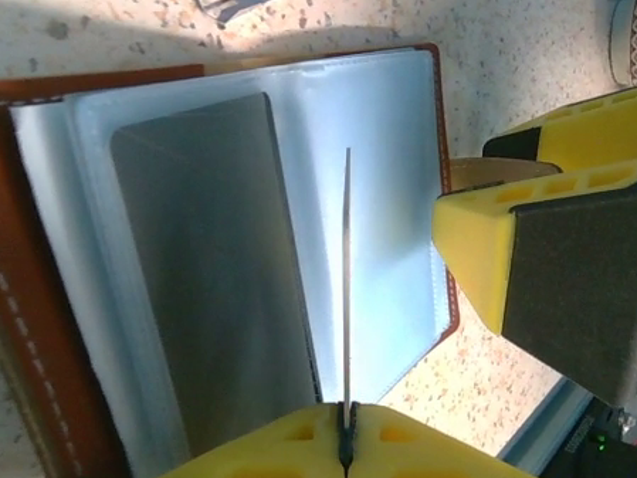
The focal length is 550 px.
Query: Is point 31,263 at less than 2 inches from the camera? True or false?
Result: false
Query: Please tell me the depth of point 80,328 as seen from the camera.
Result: 3.8 inches
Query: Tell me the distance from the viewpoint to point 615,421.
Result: 15.8 inches
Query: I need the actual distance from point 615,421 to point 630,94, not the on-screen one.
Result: 12.1 inches
